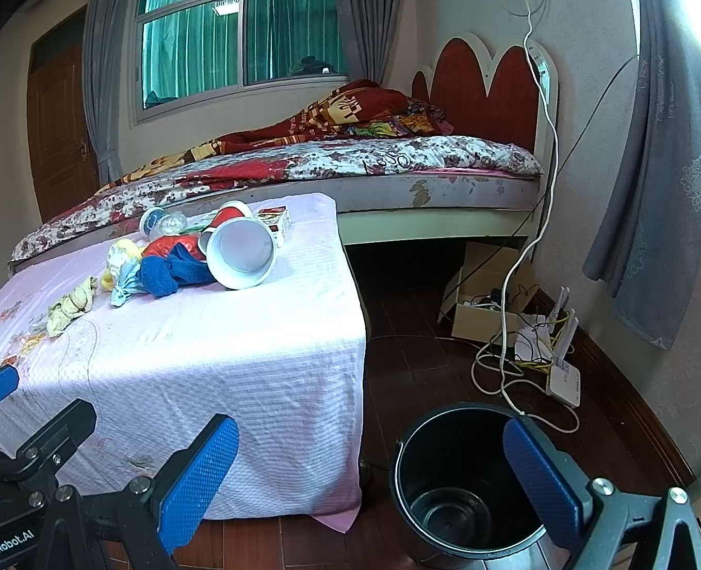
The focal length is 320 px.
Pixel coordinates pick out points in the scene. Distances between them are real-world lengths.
How far is the spot at [364, 264] located from the spot at [254, 449]? A rough figure will do.
109 centimeters

Given the spot at [386, 533] and the spot at [392, 320], return the one farther from the camera.
the spot at [392, 320]

Quick check: how far is the spot at [392, 320] from the spot at [498, 325]? A rough figure will do.
34 centimeters

